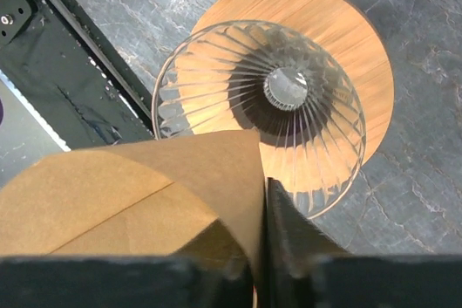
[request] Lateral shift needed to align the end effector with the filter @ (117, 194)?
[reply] 5 cm to the left
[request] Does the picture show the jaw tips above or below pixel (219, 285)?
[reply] above
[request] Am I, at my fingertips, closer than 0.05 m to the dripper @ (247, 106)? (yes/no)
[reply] no
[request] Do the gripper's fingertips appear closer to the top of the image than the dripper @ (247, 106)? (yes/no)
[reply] no
